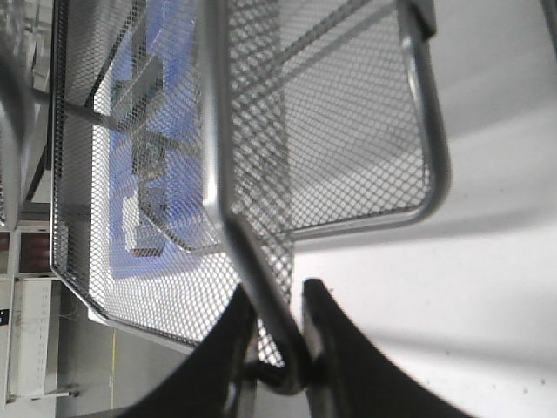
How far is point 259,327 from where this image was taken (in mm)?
95

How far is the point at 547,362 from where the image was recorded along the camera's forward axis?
0.148 m

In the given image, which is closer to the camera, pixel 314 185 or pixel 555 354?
pixel 555 354

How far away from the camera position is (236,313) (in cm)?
9.4

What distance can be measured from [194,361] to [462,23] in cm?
17.2

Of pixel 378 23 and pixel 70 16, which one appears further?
pixel 70 16

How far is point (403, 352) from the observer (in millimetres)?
198

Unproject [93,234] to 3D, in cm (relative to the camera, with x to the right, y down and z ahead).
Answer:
(-12.4, 2.4, 29.3)

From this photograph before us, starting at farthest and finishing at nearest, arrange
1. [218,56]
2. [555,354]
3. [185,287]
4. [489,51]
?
[185,287], [489,51], [555,354], [218,56]

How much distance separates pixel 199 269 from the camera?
0.227 m

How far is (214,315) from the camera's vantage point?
0.216 meters

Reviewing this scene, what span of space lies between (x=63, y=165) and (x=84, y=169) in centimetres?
1.3

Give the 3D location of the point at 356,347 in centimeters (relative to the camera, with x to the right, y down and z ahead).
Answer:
(1.5, 2.7, 8.0)

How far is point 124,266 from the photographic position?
275 mm

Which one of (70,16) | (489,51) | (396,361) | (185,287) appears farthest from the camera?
(70,16)

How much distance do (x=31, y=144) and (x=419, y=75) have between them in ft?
0.644

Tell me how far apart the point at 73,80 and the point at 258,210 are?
0.240 m

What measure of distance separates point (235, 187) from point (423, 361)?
0.151 metres

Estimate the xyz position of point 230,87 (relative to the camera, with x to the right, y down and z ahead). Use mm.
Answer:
(-8, -19, 74)

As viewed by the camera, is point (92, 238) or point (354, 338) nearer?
point (354, 338)

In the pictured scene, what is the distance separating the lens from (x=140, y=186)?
0.270m

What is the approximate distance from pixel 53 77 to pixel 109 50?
40mm

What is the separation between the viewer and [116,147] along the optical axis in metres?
0.285
